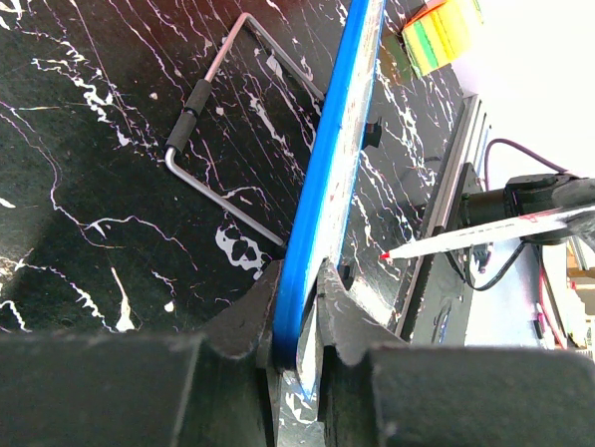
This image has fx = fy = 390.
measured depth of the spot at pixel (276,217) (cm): 29.5
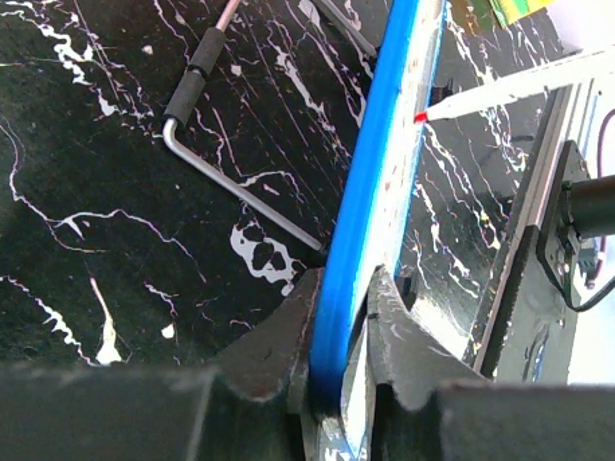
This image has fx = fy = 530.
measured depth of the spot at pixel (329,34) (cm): 33.0
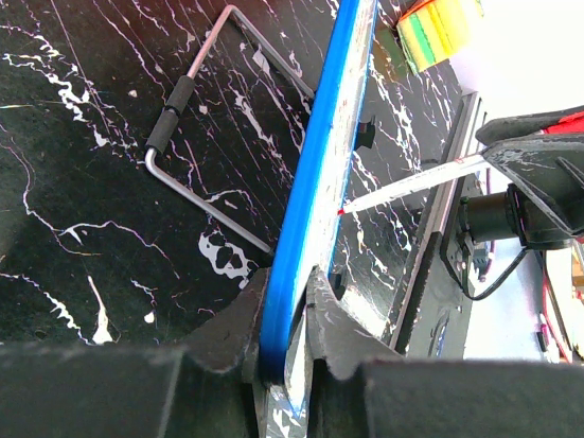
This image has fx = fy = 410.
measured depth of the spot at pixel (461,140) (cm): 64.7
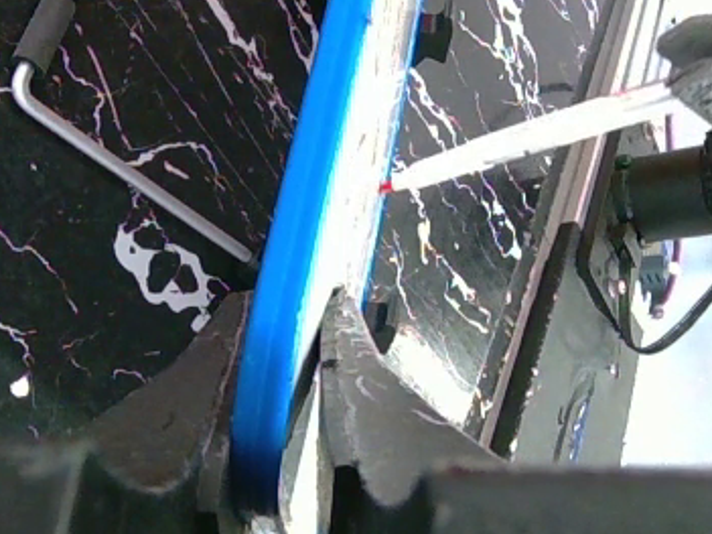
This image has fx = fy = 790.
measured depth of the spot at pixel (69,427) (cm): 22.7
